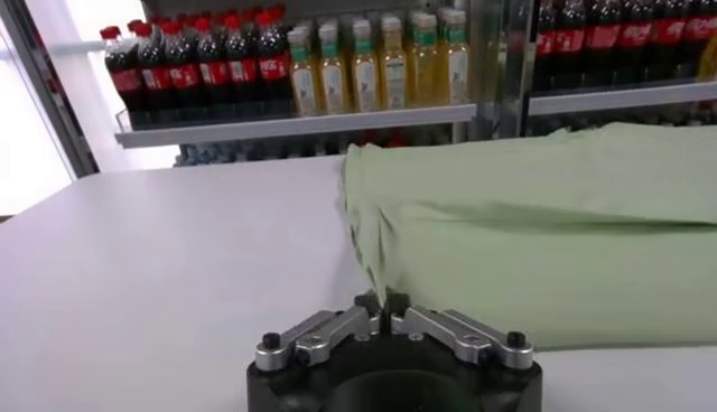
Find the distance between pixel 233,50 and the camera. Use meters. 0.836 m
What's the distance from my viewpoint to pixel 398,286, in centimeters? 26.5 cm
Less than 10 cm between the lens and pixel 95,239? no
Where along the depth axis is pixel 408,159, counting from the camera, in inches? 15.7 in
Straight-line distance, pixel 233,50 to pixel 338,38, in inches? 9.5 in
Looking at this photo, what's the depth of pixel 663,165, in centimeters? 36.5 cm
